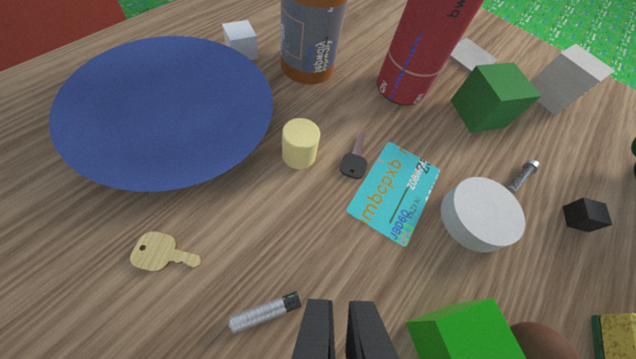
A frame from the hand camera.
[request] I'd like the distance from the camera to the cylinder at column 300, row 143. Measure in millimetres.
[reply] 207 mm
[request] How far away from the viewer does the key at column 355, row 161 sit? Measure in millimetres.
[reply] 241 mm
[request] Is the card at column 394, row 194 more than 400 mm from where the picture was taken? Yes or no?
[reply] no
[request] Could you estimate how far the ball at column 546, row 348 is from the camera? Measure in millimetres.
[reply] 155 mm
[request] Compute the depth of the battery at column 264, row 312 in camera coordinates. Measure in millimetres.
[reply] 170 mm
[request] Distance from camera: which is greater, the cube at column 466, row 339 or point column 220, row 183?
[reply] point column 220, row 183
